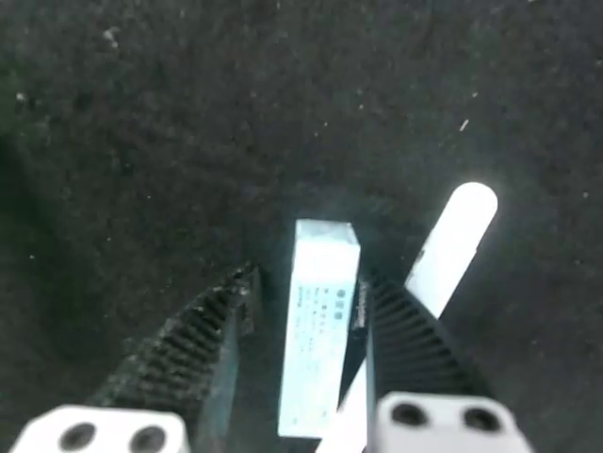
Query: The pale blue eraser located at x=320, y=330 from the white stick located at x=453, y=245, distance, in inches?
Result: 1.7 inches
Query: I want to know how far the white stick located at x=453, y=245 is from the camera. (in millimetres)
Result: Depth: 116 millimetres.
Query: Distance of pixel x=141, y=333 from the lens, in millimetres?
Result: Estimated at 128 millimetres.
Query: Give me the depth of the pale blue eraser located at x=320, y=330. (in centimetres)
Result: Estimated at 10.8 centimetres.
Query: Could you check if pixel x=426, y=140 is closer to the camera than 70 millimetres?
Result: No
